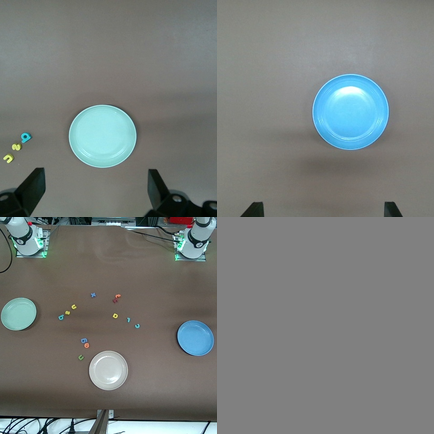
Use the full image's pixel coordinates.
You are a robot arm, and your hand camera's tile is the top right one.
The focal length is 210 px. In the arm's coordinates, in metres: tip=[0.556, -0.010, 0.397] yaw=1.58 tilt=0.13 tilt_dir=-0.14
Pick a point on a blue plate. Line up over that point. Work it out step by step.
Blue plate: at (350, 112)
Going straight down, the gripper lands at: (336, 121)
Error right in the picture ≈ 0.038 m
Error up in the picture ≈ 0.022 m
Picture right, in the arm's axes = (cos(yaw), sin(yaw)) = (cos(1.58), sin(1.58)) = (-0.009, 1.000)
Picture up, in the arm's axes = (-sin(yaw), cos(yaw)) = (-1.000, -0.009)
Move = error right × picture right + error up × picture up = 0.038 × (-0.009, 1.000) + 0.022 × (-1.000, -0.009) = (-0.022, 0.038) m
New position = tip + move = (0.556, -0.010) + (-0.022, 0.038) = (0.534, 0.028) m
Length of the move = √((-0.022)² + 0.038²) = 0.044 m
Lined up before the move (within 0.02 m)? 0.044 ≥ 0.02, so no
